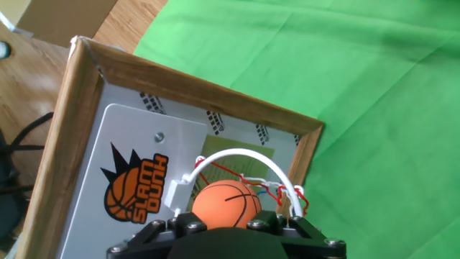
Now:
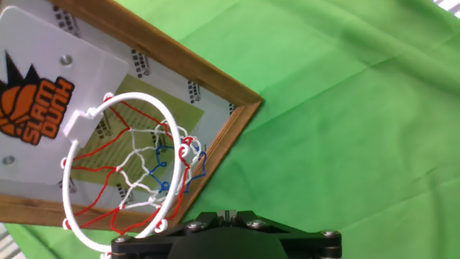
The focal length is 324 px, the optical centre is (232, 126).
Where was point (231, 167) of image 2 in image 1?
[311, 196]
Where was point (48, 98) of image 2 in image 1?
[149, 176]
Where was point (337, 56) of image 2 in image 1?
[383, 62]
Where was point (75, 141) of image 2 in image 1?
[177, 209]
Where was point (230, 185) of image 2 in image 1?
[315, 215]
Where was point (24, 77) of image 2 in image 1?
[128, 163]
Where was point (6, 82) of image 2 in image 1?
[114, 171]
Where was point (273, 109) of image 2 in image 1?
[336, 129]
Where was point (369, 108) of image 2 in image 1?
[432, 101]
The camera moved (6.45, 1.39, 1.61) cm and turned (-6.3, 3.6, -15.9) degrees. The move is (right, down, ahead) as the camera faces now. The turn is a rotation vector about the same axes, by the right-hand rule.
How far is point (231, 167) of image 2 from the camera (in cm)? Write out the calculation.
Same point in image 1: (311, 196)
Lens distortion: small
Corrected for the turn = (311, 196) rotated by (6.3, -3.6, 15.9) degrees = (272, 175)
Disparity in x = 272 - 231 = 41 px
Pixels from centre = 272 - 232 = 40 px
Depth = (focal length × move right - pixels from centre × move ahead) / disparity = (324 × 6.45 - 40 × 1.61) / 41 = (2089.8 - 64.4) / 41 = 2025.4 / 41 = 49.4 cm
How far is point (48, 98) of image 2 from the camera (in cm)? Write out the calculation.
Same point in image 1: (149, 176)
Lens distortion: small
Corrected for the turn = (149, 176) rotated by (6.3, -3.6, 15.9) degrees = (122, 113)
Disparity in x = 122 - 48 = 74 px
Pixels from centre = 122 - 232 = -110 px
Depth = (focal length × move right - pixels from centre × move ahead) / disparity = (324 × 6.45 - (-110) × 1.61) / 74 = (2089.8 - (-177.1)) / 74 = 2266.9 / 74 = 30.6 cm
